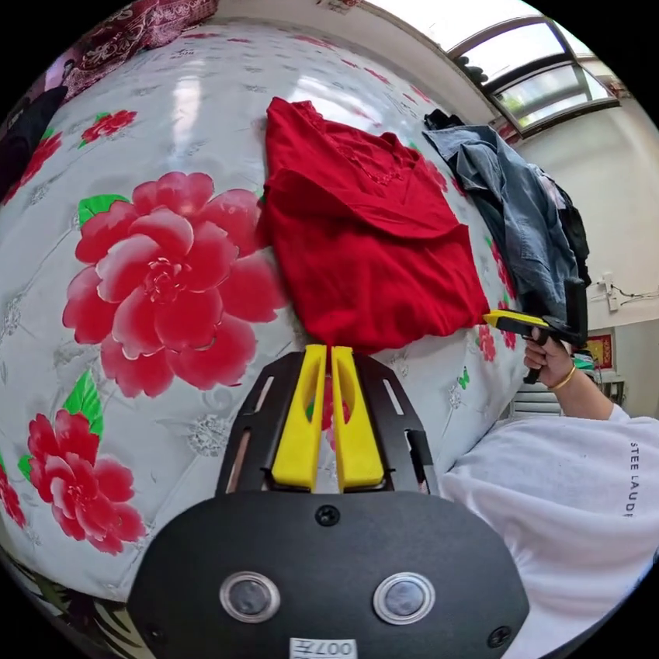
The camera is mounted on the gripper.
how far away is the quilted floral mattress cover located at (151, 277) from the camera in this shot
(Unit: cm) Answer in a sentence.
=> From where the picture was taken, the quilted floral mattress cover located at (151, 277) is about 13.7 cm away.
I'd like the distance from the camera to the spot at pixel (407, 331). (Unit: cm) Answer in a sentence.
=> The range from the camera to the spot at pixel (407, 331) is 21.9 cm.
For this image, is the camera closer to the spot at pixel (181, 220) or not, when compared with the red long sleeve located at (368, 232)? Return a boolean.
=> True
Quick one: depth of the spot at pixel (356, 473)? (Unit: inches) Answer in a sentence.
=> The spot at pixel (356, 473) appears at a camera distance of 2.3 in.
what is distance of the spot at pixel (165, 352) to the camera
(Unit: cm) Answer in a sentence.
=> The camera sees the spot at pixel (165, 352) at a depth of 13.6 cm.
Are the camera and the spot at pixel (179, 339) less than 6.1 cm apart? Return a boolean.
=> False
